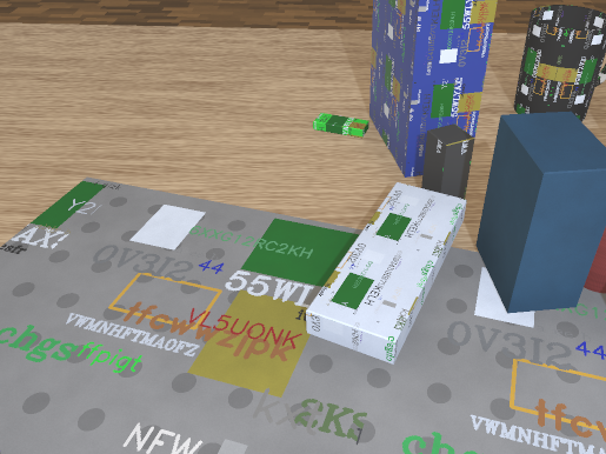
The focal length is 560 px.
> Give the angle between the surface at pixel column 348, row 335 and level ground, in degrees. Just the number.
90
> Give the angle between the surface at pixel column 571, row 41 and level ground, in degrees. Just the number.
90
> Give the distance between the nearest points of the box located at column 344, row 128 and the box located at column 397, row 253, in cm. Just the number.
11.5
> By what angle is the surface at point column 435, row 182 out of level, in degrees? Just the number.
89
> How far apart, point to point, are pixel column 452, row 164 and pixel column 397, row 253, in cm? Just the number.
9.7
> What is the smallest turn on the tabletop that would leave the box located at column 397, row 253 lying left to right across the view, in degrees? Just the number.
62
